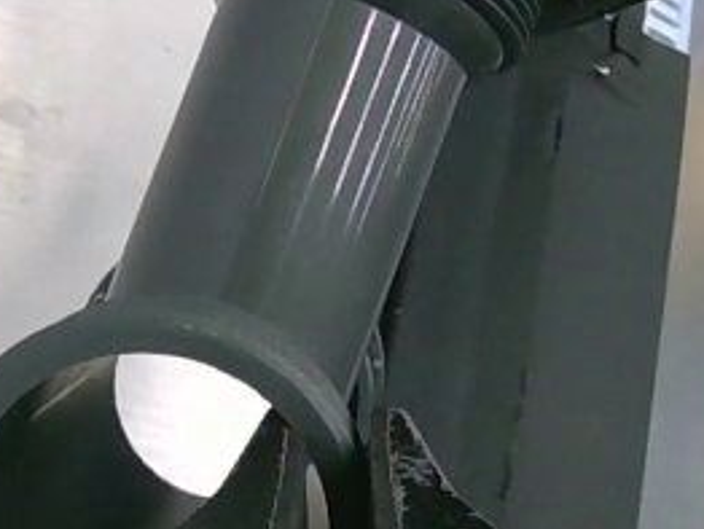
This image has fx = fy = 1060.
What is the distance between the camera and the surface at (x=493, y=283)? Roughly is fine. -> 17 in
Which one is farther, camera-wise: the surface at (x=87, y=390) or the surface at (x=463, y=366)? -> the surface at (x=463, y=366)
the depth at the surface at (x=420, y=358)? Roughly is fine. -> 16 in
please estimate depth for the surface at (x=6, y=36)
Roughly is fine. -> 14 in
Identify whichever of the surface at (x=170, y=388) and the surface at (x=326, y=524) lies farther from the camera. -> the surface at (x=170, y=388)
